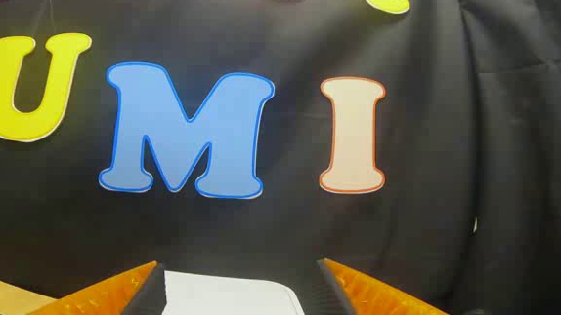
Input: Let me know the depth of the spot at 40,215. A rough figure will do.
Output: I'd estimate 55cm.
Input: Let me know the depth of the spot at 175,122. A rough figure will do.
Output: The depth is 60cm.
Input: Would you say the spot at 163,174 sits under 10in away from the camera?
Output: Nope
